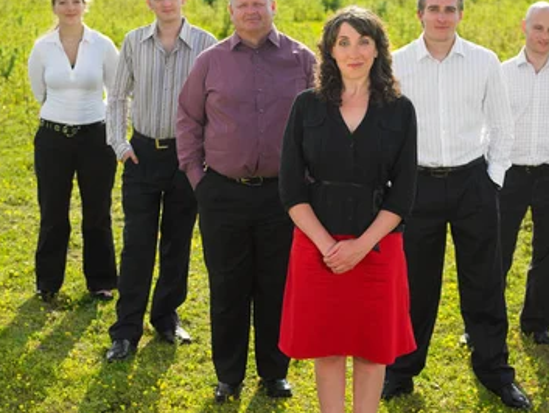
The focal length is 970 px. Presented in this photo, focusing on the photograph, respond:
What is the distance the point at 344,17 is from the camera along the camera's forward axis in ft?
14.3

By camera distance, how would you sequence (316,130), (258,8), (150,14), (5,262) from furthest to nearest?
(150,14), (5,262), (258,8), (316,130)

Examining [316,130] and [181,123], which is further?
[181,123]

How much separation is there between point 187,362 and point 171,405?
0.63 meters

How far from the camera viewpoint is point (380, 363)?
4.63 metres

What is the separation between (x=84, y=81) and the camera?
6955mm

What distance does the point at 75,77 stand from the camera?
22.8 feet

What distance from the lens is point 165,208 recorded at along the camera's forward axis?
6.57m

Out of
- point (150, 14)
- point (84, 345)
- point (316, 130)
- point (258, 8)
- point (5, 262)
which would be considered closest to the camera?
point (316, 130)

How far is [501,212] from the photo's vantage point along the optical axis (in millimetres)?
6133

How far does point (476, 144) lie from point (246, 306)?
1655 mm

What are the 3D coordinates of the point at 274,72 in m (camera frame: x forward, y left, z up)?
(5.30, 0.00, 0.72)

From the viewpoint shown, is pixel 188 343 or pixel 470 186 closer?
pixel 470 186

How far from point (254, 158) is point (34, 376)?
214 centimetres

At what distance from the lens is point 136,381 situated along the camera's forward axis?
612cm

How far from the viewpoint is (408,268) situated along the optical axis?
5607mm

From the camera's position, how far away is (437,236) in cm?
554

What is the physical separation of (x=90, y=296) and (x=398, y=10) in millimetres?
14718

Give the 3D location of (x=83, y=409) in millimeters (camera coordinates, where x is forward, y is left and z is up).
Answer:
(5775, 1128, -1195)

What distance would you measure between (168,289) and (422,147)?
2.31 metres

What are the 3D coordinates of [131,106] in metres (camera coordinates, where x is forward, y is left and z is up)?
(6.65, 0.96, 0.67)

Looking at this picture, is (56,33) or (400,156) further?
(56,33)

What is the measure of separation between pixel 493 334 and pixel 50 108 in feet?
11.5
